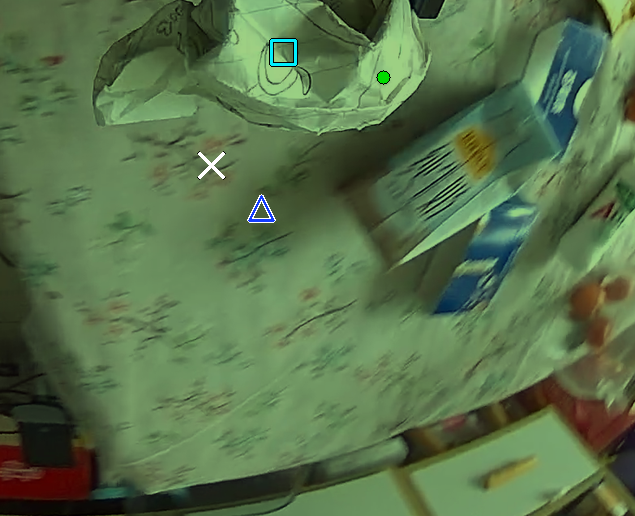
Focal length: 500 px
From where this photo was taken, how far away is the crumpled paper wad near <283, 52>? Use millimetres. 96
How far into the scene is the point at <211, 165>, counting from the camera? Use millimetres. 243
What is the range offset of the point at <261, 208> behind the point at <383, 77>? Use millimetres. 165
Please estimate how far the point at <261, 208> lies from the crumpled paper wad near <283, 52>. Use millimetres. 177
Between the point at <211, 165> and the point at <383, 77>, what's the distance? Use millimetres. 154
